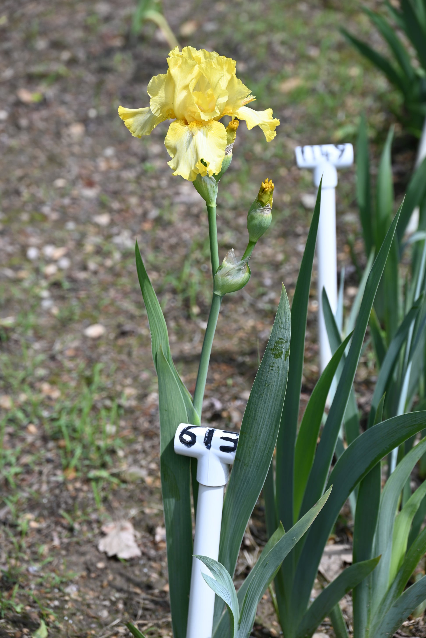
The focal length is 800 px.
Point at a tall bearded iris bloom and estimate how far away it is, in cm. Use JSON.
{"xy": [196, 110], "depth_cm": 65.7}
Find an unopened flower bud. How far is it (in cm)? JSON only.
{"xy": [260, 212], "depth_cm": 68.6}
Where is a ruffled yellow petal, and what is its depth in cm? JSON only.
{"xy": [196, 148], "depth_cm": 65.4}
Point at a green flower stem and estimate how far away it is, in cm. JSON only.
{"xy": [205, 351], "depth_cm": 72.7}
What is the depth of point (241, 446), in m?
0.724
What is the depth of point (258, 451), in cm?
72.3
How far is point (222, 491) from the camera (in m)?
0.730
